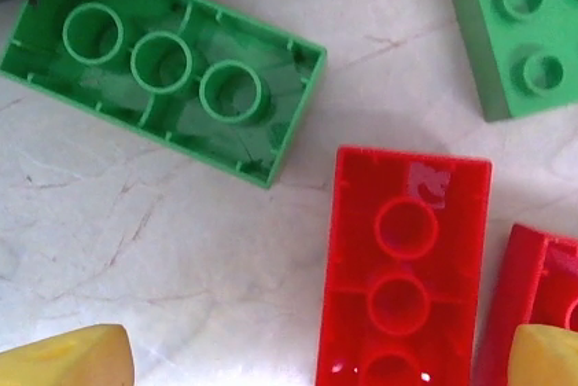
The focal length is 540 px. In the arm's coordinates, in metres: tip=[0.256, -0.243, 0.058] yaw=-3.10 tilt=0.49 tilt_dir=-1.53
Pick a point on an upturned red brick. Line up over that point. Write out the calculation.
Upturned red brick: at (400, 301)
Spot straight below the gripper: (320, 321)
Error right in the picture ≈ 0.017 m
Error up in the picture ≈ 0.004 m
Picture right, in the arm's axes = (cos(yaw), sin(yaw)) = (cos(-3.10), sin(-3.10)) = (-0.999, -0.042)
Picture up, in the arm's axes = (-sin(yaw), cos(yaw)) = (0.042, -0.999)
Move = error right × picture right + error up × picture up = 0.017 × (-0.999, -0.042) + 0.004 × (0.042, -0.999) = (-0.017, -0.005) m
Goal = tip + move = (0.256, -0.243) + (-0.017, -0.005) = (0.239, -0.248) m
Distance to move = √((-0.017)² + (-0.005)²) = 0.018 m
Lined up before moving (within 0.02 m)? 0.018 < 0.02, so yes
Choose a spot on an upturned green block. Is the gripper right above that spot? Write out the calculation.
Upturned green block: at (166, 70)
Spot straight below the gripper: (320, 321)
Error right in the picture ≈ -0.036 m
Error up in the picture ≈ 0.057 m
Picture right, in the arm's axes = (cos(yaw), sin(yaw)) = (cos(-3.10), sin(-3.10)) = (-0.999, -0.042)
Picture up, in the arm's axes = (-sin(yaw), cos(yaw)) = (0.042, -0.999)
Move = error right × picture right + error up × picture up = -0.036 × (-0.999, -0.042) + 0.057 × (0.042, -0.999) = (0.038, -0.055) m
Goal = tip + move = (0.256, -0.243) + (0.038, -0.055) = (0.294, -0.298) m
Distance to move = √(0.038² + (-0.055)²) = 0.067 m
Lined up (within 0.02 m)? 0.067 ≥ 0.02, so no
